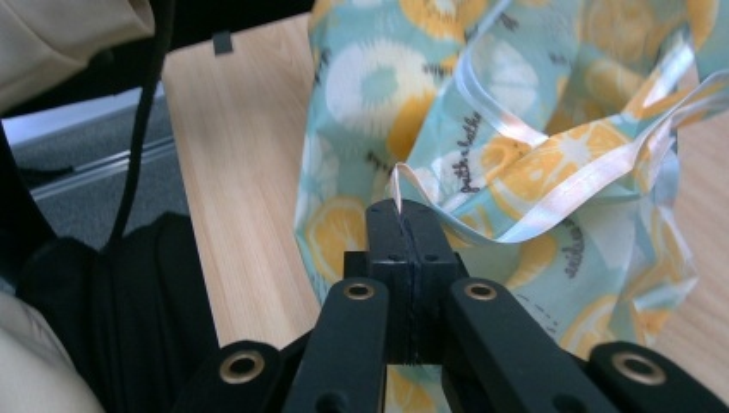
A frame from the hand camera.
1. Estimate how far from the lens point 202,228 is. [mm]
approximately 269 mm
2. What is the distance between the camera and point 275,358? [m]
approximately 0.057 m
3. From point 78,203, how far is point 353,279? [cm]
approximately 138.2 cm
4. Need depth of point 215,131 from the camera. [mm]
approximately 334 mm
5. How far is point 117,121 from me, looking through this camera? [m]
approximately 1.368 m
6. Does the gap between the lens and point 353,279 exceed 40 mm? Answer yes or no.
yes
